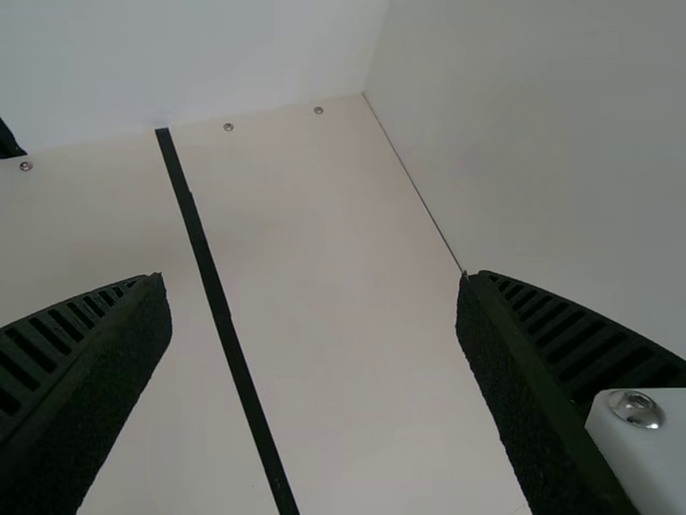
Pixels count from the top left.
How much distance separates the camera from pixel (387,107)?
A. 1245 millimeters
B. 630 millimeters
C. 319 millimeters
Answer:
B.
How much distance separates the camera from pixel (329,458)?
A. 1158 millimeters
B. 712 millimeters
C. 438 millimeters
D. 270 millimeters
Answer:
C.
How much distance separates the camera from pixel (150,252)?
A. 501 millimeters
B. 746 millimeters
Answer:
A.
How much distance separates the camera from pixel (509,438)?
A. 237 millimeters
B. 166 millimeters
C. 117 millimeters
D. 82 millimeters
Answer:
D.
